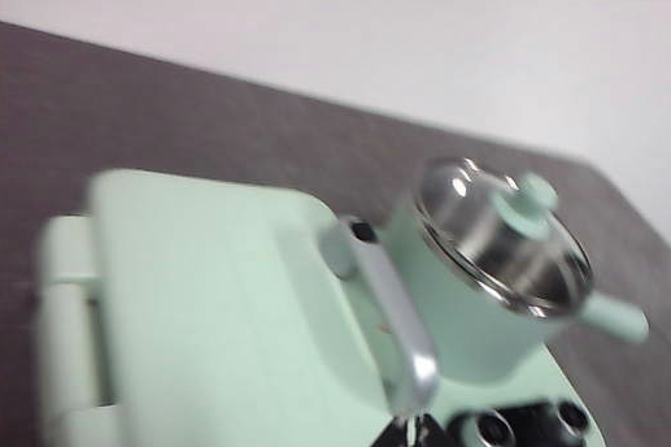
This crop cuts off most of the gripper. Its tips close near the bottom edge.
Say whether the lid near column 493, row 226 is less than 80 centimeters from the pincer tips. Yes or no?
Answer:
yes
Determine how far the end effector tips are from the small mint-green cylindrical steamer pot near column 470, row 286. I need it in cm. Round it.
Answer:
~25 centimeters
